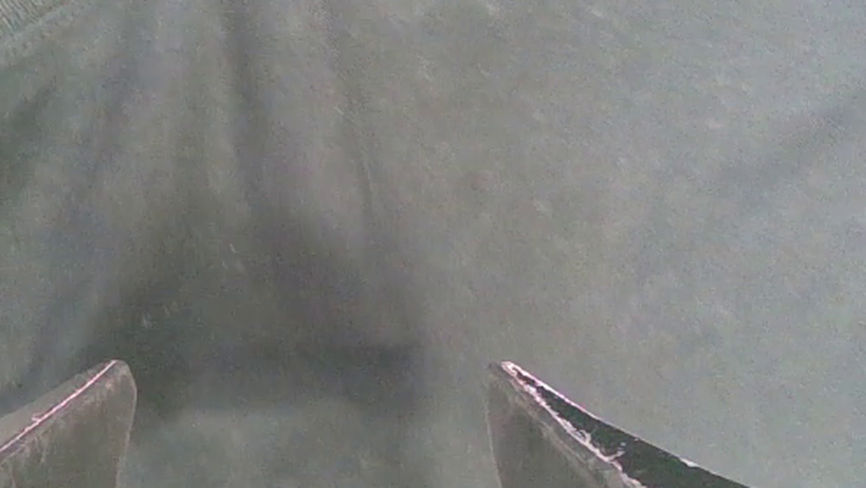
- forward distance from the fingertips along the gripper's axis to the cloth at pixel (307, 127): 6 cm
